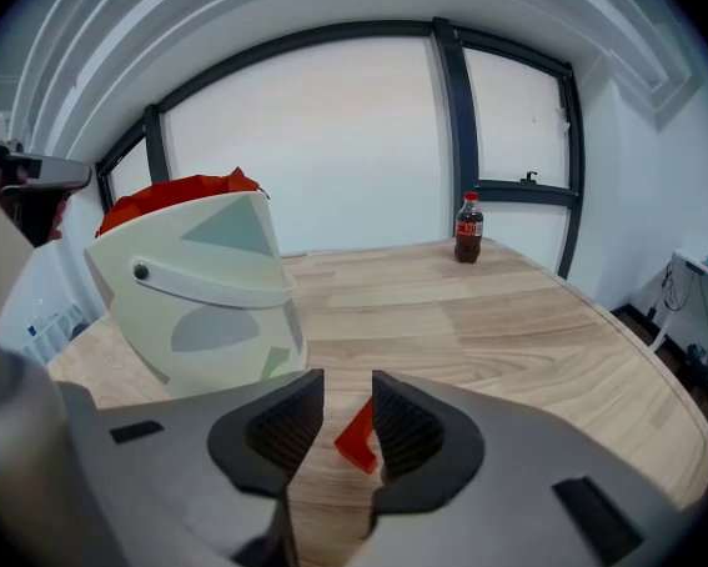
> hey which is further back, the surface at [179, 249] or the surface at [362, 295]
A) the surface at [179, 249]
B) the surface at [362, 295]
B
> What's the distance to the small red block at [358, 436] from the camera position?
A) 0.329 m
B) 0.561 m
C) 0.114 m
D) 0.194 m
C
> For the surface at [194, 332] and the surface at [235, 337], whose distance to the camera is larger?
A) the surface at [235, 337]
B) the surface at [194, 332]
A
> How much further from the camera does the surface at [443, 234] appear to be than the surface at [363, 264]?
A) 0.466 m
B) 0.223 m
A
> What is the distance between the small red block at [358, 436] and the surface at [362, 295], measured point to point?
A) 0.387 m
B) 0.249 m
B
